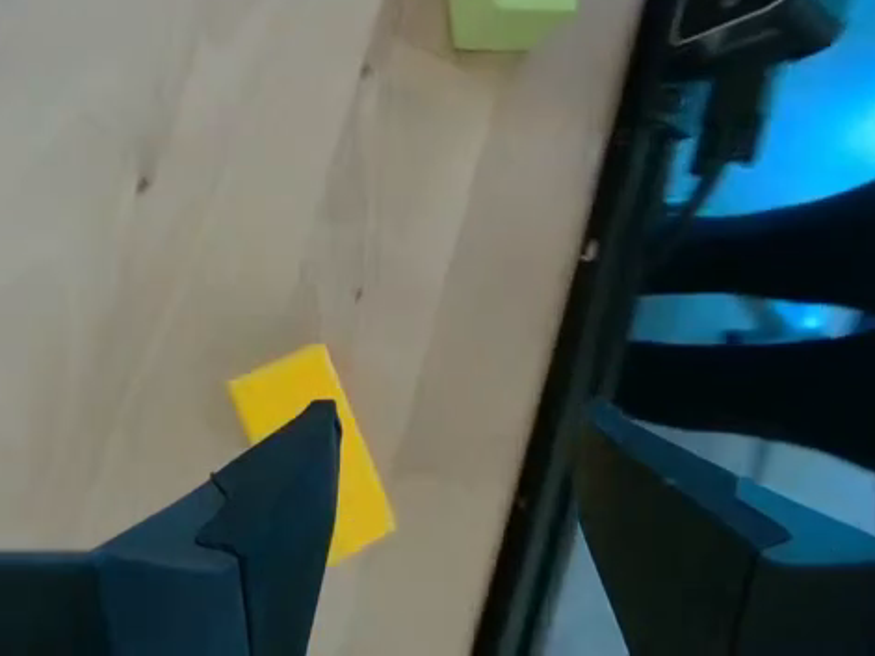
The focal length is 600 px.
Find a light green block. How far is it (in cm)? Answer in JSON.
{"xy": [502, 15], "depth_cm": 18.2}
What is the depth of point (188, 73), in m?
0.169
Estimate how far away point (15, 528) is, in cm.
15.6
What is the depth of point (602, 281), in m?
0.220
